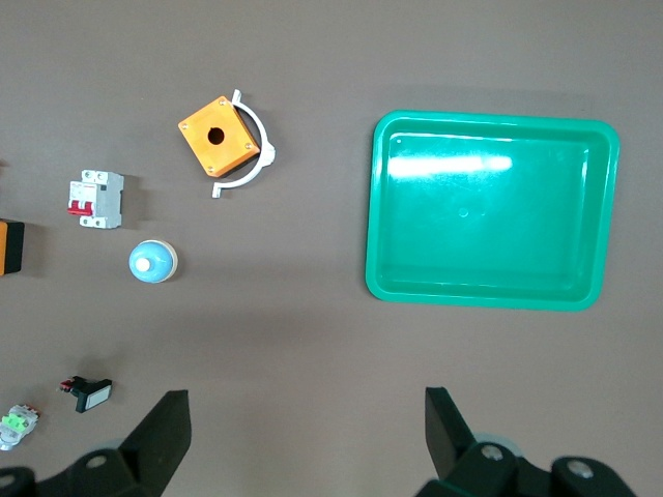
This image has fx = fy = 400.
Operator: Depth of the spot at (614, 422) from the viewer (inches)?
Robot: 23.8 inches
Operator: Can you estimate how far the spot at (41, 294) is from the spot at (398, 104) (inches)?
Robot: 23.6 inches
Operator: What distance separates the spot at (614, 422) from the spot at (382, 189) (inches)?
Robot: 19.8 inches
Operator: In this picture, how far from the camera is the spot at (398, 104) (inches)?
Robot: 22.0 inches
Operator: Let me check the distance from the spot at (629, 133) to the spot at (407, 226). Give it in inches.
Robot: 13.1 inches
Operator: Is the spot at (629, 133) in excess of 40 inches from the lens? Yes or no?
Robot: No
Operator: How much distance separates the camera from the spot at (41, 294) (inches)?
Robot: 23.7 inches
